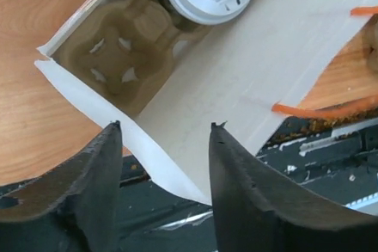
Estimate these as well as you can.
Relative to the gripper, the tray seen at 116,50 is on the left.
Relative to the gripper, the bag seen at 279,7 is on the right.
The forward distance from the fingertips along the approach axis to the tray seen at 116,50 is 21.3 cm.
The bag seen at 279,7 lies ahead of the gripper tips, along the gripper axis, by 15.2 cm.
